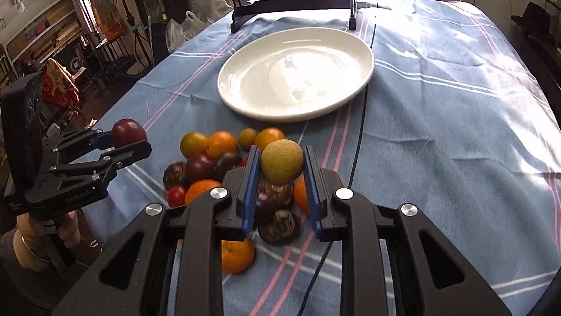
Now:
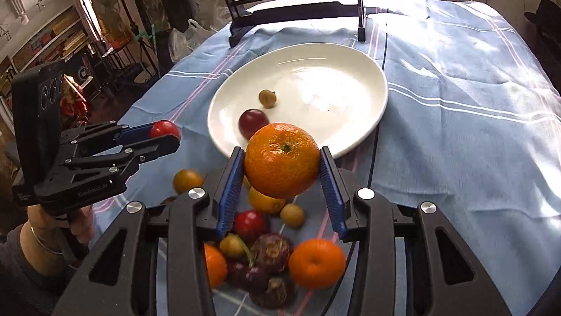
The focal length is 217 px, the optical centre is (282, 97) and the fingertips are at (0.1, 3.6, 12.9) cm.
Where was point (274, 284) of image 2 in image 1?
[282, 214]
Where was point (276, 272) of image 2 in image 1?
[282, 205]
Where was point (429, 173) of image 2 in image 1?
[411, 124]
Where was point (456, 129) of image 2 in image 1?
[435, 97]
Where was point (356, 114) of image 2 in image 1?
[347, 81]
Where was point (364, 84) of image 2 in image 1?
[354, 58]
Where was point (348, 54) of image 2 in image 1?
[341, 36]
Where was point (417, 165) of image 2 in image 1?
[401, 119]
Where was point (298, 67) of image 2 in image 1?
[296, 46]
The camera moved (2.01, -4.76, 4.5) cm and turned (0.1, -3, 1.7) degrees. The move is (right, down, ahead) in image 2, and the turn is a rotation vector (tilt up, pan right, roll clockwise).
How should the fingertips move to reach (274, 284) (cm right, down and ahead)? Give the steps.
Match in image 1: (282, 214)
Lens distortion: too large to triangulate
Estimated depth ≈ 12.7 cm
Right of the camera ≈ -0.6 cm
Down from the camera ≈ 15.1 cm
Offset = (right, down, depth) - fingertips = (-0.6, 15.1, 12.7) - (0.1, 3.6, 12.9) = (-0.7, 11.5, -0.2) cm
Would the fingertips close on that exact spot? no
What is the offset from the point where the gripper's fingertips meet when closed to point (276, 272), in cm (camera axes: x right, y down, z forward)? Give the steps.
Match in image 1: (282, 205)
Lens distortion: too large to triangulate
Estimated depth ≈ 14.0 cm
Right of the camera ≈ -0.5 cm
Down from the camera ≈ 14.8 cm
Offset = (right, down, depth) - fingertips = (-0.5, 14.8, 14.0) - (0.1, 3.6, 12.9) = (-0.6, 11.2, 1.1) cm
Would the fingertips close on that exact spot? no
